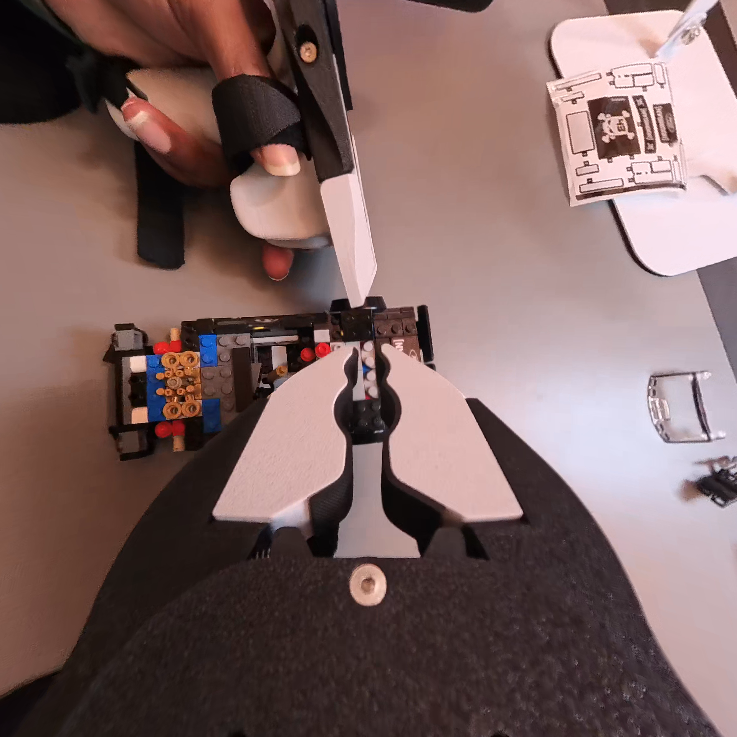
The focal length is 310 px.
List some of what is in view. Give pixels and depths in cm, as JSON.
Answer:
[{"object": "grey worktop", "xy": [518, 319], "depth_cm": 21.3}, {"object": "half-built lego car", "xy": [255, 382], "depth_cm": 15.6}]

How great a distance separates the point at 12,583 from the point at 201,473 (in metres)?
0.170

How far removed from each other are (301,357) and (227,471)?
97 millimetres

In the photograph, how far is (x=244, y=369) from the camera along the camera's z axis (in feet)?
0.507

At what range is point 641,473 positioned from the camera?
0.213 meters

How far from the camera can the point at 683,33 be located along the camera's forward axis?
0.806 feet

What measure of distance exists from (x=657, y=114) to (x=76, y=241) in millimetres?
408

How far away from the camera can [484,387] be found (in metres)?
0.202

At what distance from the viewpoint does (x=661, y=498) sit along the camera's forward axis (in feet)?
0.698

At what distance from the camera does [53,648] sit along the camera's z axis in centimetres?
14.6

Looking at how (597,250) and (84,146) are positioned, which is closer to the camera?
(84,146)

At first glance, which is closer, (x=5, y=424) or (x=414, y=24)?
(x=5, y=424)

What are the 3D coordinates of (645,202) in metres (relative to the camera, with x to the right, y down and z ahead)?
(0.217, -0.130, 0.241)

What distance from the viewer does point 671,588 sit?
0.205m

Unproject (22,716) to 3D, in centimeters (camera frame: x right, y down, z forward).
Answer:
(-14.6, 14.7, 13.1)

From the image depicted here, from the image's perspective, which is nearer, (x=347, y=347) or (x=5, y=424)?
(x=347, y=347)

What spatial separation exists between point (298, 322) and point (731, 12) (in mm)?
517

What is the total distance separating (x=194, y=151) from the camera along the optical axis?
0.137 meters
